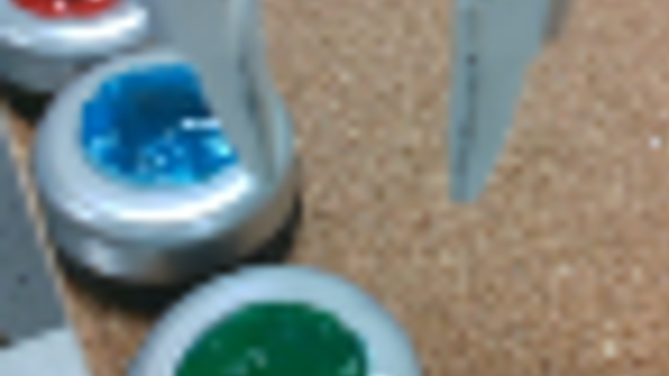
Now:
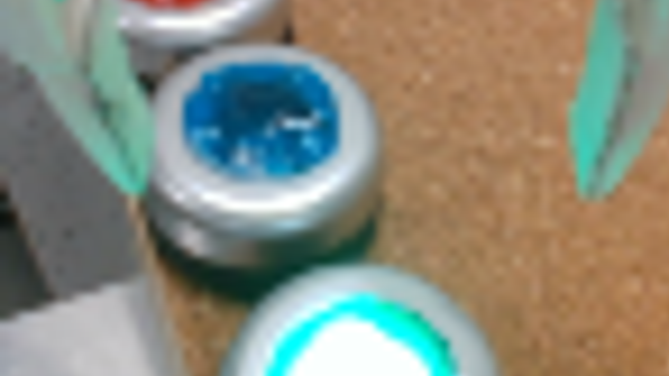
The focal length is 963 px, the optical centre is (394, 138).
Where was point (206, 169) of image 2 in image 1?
[104, 179]
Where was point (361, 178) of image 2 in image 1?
[272, 181]
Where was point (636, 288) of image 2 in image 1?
[566, 274]
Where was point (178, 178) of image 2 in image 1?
[77, 190]
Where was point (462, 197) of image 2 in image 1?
[386, 195]
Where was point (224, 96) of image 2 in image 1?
[124, 104]
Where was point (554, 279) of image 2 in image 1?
[482, 271]
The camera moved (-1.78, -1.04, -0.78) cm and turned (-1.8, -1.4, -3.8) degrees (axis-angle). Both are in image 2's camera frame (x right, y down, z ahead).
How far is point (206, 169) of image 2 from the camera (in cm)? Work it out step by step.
Match in image 1: (104, 179)
Lens distortion: small
With the camera's turn undone = (104, 179) rotated by (1.8, 1.4, 3.8) degrees = (129, 130)
Parallax in x = 129 - 206 = -77 px
Pixels from centre = 129 - 394 = -265 px
Depth = (focal length * move right - pixels from centre * move ahead) / parallax = (963 * (-1.78) - (-265) * (-0.78)) / (-77) = (-1714.14 - 206.7) / (-77) = -1920.84 / (-77) = 24.9 cm
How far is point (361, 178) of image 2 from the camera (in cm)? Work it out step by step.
Match in image 1: (272, 181)
Lens distortion: small
With the camera's turn undone = (272, 181) rotated by (1.8, 1.4, 3.8) degrees = (294, 143)
Parallax in x = 294 - 361 = -67 px
Pixels from centre = 294 - 394 = -100 px
Depth = (focal length * move right - pixels from centre * move ahead) / parallax = (963 * (-1.78) - (-100) * (-0.78)) / (-67) = (-1714.14 - 78) / (-67) = -1792.14 / (-67) = 26.7 cm
